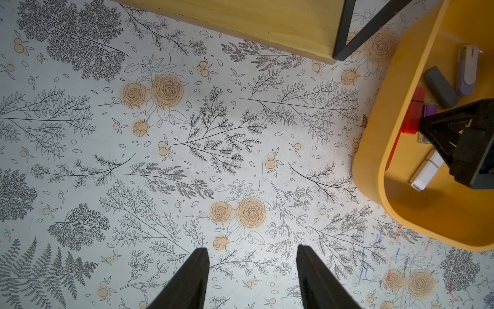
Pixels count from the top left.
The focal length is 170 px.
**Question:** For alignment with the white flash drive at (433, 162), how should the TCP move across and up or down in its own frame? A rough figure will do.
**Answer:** 24 centimetres right, then 2 centimetres down

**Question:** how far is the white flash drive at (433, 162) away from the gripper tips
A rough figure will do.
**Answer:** About 27 centimetres

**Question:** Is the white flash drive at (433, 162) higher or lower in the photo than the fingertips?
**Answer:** Higher

